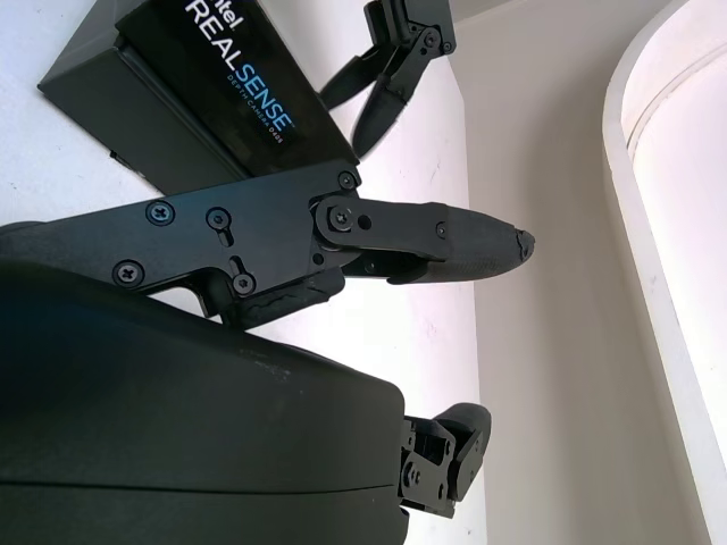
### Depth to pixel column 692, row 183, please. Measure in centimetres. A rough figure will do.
Around 71 cm

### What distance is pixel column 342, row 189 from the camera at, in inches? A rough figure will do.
Around 4 in

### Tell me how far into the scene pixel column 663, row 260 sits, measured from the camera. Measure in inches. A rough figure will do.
Around 27 in

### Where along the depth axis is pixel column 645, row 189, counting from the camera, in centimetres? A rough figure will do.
Around 74 cm

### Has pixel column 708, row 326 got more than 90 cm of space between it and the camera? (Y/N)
N

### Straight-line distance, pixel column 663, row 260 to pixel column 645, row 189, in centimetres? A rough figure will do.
Around 13 cm

